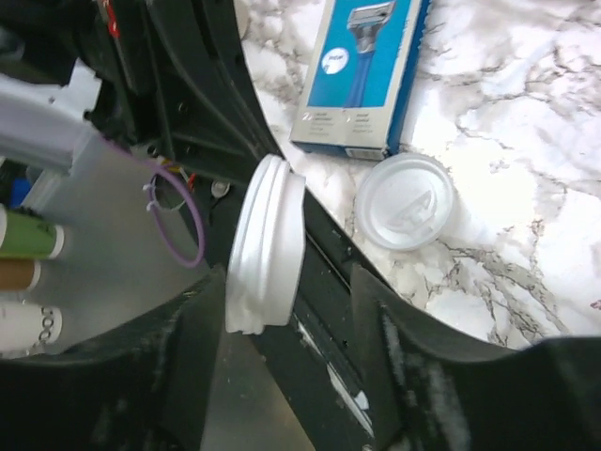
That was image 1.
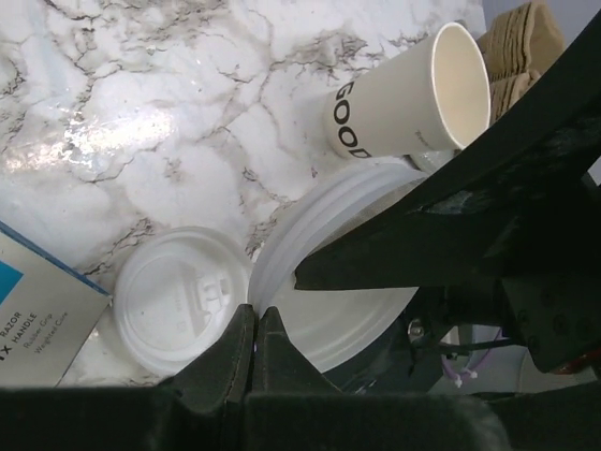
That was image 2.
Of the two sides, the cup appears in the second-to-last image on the left.
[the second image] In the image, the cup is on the right.
